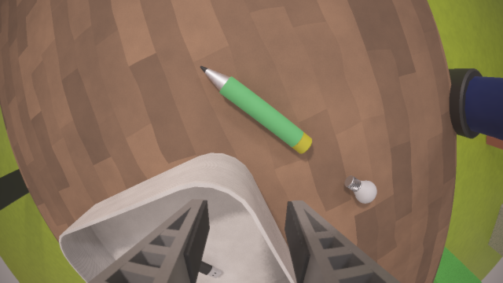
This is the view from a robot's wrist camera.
Measured along the approach axis, the fingertips are short of the plug at (x=209, y=270) by 7.8 centimetres.
The sideways correction needed to align the end effector with the plug at (x=209, y=270) is 4.3 centimetres to the left.
The bulb at (x=361, y=189) is positioned to the gripper's right.
The bin at (x=227, y=222) is located 11.3 centimetres from the end effector's fingertips.
In the wrist camera view, aligning the jaws with the marker at (x=259, y=110) takes a move of 0.9 centimetres to the right and 3.8 centimetres up.
Relative to where the gripper currently aims, the spot at (x=155, y=115) lies 8.0 centimetres to the left and 3.4 centimetres up.
To bring the fingertips to the spot at (x=425, y=60), the gripper must move 19.0 centimetres to the right, 9.9 centimetres up and 9.7 centimetres forward.
